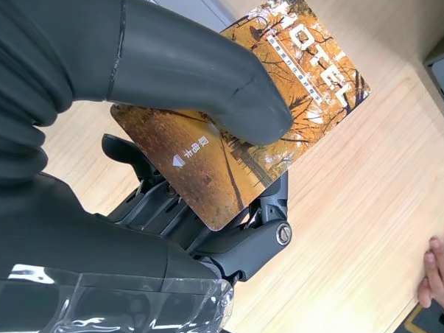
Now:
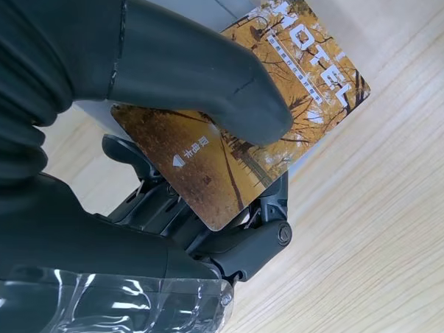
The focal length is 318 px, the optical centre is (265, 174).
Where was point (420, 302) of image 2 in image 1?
[322, 171]
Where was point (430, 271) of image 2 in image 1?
[325, 147]
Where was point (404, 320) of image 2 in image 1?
[315, 186]
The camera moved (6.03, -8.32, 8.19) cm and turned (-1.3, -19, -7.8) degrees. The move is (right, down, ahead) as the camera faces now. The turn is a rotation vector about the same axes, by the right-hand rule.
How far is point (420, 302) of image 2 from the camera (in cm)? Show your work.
Same point in image 1: (322, 171)
Lens distortion: small
Without the rotation = (322, 171) rotated by (1.3, 19, 7.8) degrees = (443, 179)
Disparity in y = 179 − 302 = -123 px
Pixels from centre = 179 − 174 = 5 px
Depth = (focal length × move down − pixels from centre × move ahead) / disparity = (318 × (-8.32) − 5 × 8.19) / (-123) = (-2645.76 − 40.95) / (-123) = -2686.71 / (-123) = 21.8 cm
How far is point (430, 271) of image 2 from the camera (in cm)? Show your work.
Same point in image 1: (325, 147)
Lens distortion: small
Without the rotation = (325, 147) rotated by (1.3, 19, 7.8) degrees = (451, 153)
Disparity in y = 153 − 271 = -118 px
Pixels from centre = 153 − 174 = -21 px
Depth = (focal length × move down − pixels from centre × move ahead) / disparity = (318 × (-8.32) − (-21) × 8.19) / (-118) = (-2645.76 − (-171.99)) / (-118) = -2473.77 / (-118) = 21.0 cm
